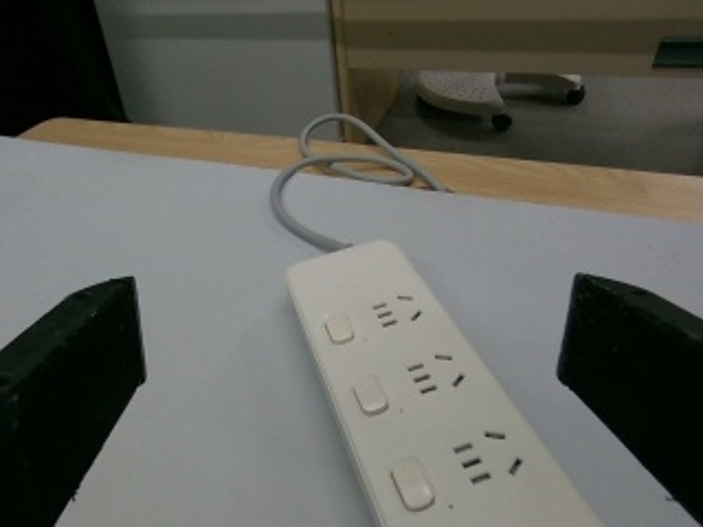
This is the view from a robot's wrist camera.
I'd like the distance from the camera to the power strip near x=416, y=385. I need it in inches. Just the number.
8.4
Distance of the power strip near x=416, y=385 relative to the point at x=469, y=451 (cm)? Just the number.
3.5
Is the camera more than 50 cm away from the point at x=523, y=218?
no
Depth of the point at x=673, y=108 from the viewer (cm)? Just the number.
171.7
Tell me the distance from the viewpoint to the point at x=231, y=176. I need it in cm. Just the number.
41.7
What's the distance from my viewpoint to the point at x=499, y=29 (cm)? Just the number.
122.7
